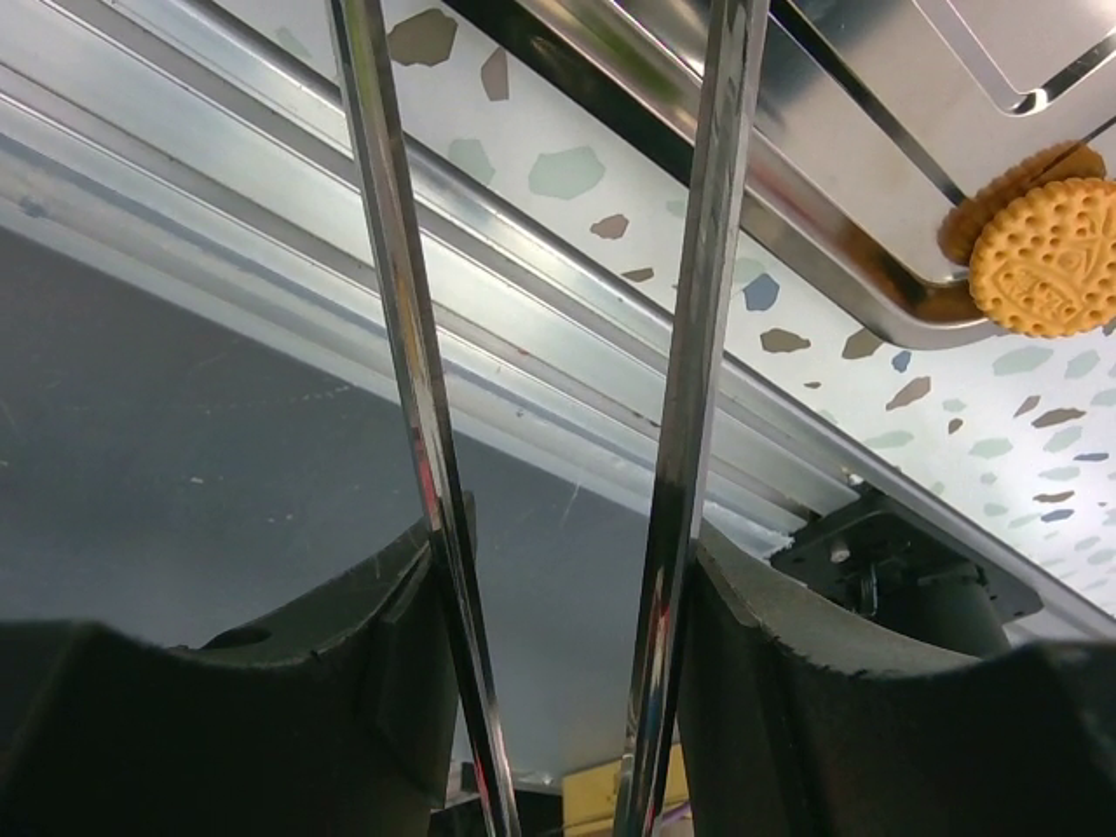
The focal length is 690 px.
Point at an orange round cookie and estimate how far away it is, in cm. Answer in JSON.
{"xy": [1043, 257], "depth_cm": 19.9}
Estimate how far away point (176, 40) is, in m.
0.155
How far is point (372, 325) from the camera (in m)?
0.223
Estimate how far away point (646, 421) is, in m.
0.271
